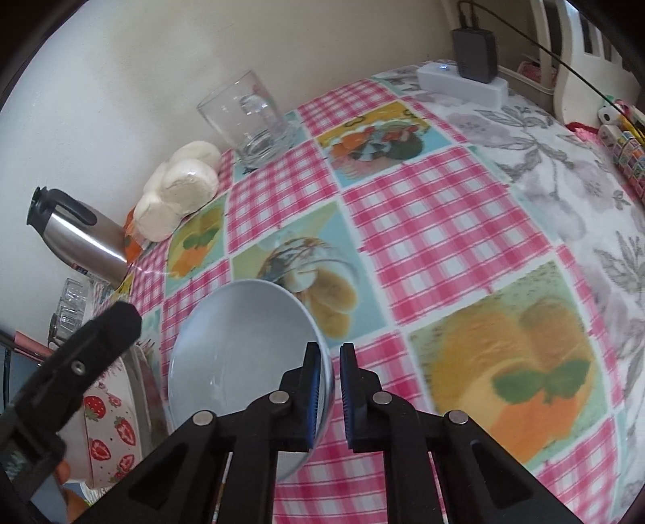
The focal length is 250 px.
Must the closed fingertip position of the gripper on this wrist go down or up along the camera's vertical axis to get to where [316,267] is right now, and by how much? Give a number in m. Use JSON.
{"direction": "up", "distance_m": 0.049}

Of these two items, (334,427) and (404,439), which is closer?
(404,439)

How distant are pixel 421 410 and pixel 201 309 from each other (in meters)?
0.153

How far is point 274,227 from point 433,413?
19.2cm

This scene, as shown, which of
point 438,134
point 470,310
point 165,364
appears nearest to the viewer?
point 470,310

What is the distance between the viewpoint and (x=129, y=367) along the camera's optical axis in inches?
5.65

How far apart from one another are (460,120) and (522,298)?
0.627 feet

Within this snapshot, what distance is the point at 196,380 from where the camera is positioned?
0.461 ft

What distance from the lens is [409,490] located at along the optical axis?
3.9 centimetres

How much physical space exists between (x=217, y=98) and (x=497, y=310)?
0.306m

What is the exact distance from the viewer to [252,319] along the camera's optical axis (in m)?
0.145

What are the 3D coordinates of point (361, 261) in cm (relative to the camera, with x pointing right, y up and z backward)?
(2.4, 1.5, -16.9)

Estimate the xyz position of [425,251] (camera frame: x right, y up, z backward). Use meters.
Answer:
(0.065, 0.021, -0.153)

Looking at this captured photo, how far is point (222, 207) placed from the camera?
274mm

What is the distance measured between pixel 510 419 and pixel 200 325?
7.96 inches

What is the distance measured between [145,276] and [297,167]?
27.9 cm

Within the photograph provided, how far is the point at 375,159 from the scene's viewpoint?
202 mm

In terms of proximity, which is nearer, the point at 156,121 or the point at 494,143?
the point at 494,143

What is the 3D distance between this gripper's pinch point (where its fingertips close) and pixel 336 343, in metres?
0.026

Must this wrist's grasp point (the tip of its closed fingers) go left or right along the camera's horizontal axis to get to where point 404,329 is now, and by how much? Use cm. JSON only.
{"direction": "right", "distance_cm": 4.5}

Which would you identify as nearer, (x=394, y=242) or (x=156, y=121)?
(x=394, y=242)

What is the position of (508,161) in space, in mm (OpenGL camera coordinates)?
(154, 104, -149)

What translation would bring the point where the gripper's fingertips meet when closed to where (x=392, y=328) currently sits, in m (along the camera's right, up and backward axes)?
(0.038, 0.010, -0.014)

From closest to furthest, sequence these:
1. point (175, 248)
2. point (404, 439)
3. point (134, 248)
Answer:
1. point (404, 439)
2. point (175, 248)
3. point (134, 248)

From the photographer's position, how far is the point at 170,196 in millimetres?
264

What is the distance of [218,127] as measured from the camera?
230 mm

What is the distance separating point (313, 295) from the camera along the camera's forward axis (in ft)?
0.573
